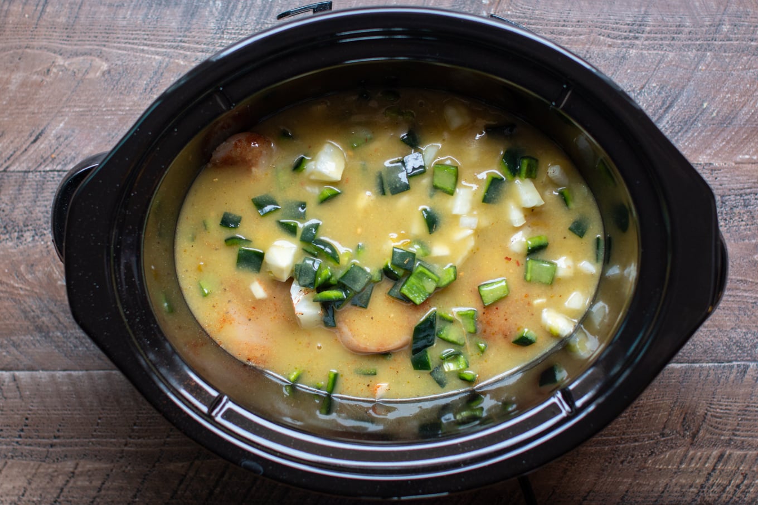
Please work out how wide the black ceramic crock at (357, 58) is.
13.7 in
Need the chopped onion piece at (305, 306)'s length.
1.2 in
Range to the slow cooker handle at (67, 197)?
19.1 in
